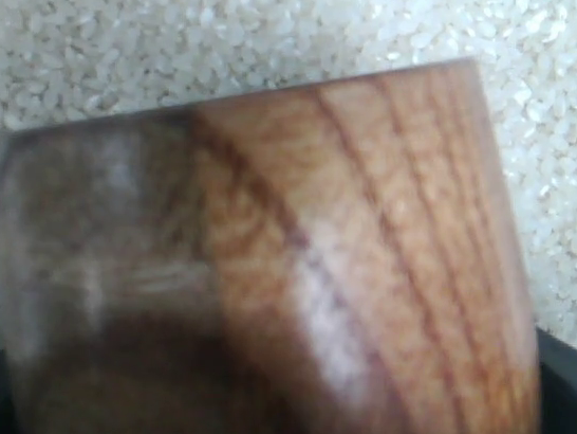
Straight-line distance, the surface at (256, 368) to the cup at (283, 284)? (in cm)
1.0cm.
distance from camera to the surface at (541, 174)? (in cm)
12.6cm.
For this image, determine the depth of the cup at (283, 284). (in cm)
5.9cm.
How far back from the lens is the surface at (256, 368)? (in cm)
5.9cm.
Which of the surface at (412, 407) and the surface at (535, 139) is at the greater distance from the camera?
The surface at (535, 139).
What depth does the camera see the surface at (236, 178) at? (in cm)
5.9cm.
